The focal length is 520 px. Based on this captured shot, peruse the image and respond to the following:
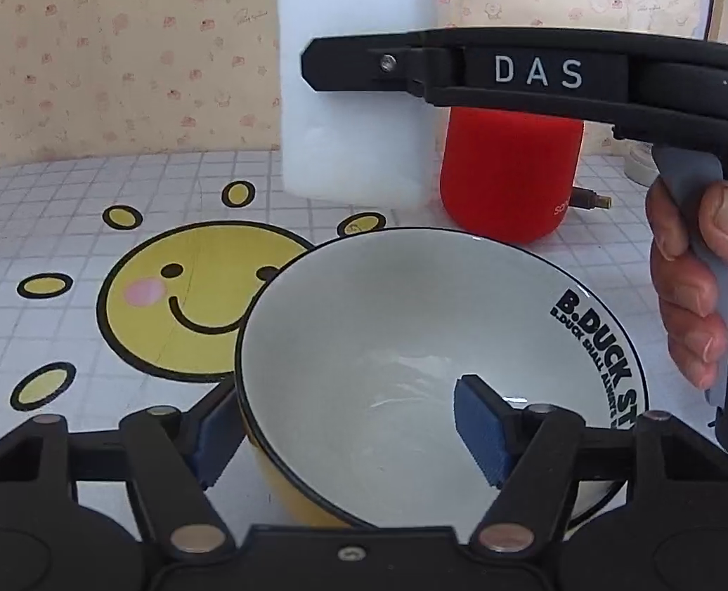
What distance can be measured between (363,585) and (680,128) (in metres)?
0.092

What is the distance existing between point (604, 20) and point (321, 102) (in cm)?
26.5

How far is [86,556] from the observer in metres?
0.052

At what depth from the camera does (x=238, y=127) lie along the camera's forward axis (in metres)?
0.349

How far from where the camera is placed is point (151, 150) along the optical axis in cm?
35.5

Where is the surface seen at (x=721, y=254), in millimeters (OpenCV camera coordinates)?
(87, -9, 106)

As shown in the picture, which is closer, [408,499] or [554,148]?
[408,499]

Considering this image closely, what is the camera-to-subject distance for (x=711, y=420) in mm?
199

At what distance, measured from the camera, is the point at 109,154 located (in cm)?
35.3

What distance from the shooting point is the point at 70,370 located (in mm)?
200

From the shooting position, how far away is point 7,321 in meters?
0.217

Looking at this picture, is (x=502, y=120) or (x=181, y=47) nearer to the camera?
(x=502, y=120)

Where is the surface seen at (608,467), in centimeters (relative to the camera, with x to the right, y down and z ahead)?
(4.4, 3.1, 8.3)

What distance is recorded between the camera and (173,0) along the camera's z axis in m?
0.280

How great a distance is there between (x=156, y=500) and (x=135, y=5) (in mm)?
326

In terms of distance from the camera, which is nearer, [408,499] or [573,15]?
[408,499]

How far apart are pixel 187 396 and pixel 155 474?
0.434 feet

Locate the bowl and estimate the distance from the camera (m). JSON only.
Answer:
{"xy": [424, 365], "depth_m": 0.188}

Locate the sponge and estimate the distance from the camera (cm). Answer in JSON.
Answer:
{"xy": [355, 140], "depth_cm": 15.8}
